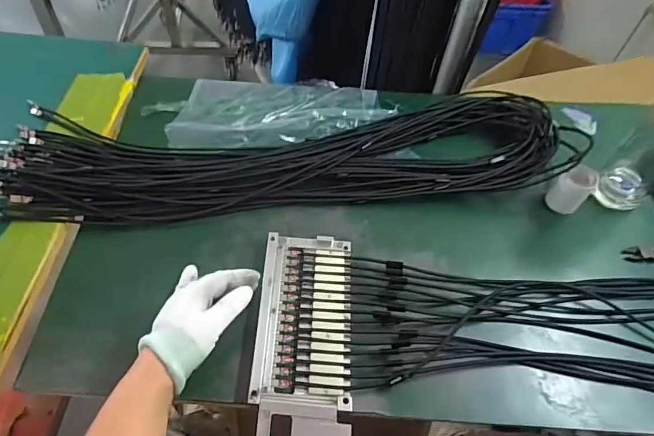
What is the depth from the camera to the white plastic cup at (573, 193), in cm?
57.4
